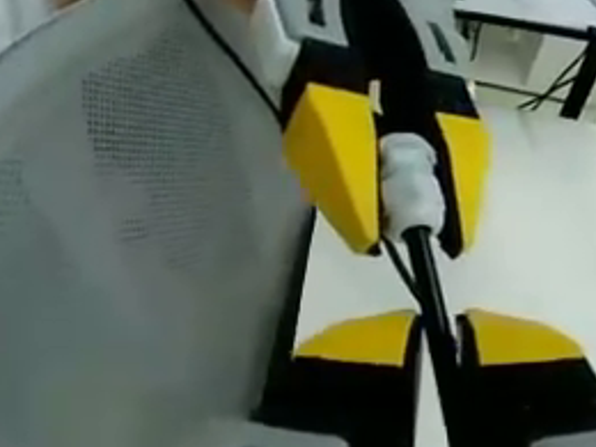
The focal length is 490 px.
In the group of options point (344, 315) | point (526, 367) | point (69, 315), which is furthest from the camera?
point (344, 315)

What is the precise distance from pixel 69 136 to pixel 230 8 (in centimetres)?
15.4

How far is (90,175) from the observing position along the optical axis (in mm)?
237

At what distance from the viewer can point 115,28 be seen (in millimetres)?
241

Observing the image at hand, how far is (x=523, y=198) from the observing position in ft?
1.547

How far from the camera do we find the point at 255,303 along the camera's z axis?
359 millimetres

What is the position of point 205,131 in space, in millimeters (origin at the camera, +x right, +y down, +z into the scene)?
(-62, -57, 313)

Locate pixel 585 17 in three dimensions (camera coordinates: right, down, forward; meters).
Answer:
(0.346, -0.246, 0.474)

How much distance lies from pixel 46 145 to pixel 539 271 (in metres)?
0.400

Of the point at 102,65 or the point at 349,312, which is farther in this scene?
the point at 349,312

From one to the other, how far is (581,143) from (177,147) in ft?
1.669

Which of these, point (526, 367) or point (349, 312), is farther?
point (349, 312)

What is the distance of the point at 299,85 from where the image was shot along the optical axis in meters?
0.134

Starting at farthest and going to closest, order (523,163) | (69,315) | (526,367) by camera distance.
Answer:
(523,163)
(69,315)
(526,367)

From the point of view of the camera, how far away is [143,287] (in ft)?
0.878

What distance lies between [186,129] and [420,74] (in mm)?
186

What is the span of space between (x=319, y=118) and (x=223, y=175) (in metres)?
0.212

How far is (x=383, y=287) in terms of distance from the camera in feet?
1.291

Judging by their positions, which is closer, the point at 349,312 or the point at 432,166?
the point at 432,166

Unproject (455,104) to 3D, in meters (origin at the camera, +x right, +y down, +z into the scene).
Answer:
(0.050, -0.038, 0.144)

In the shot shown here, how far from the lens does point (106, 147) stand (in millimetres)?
245

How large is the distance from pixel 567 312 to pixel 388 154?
1.096ft

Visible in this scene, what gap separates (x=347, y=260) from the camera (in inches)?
16.19
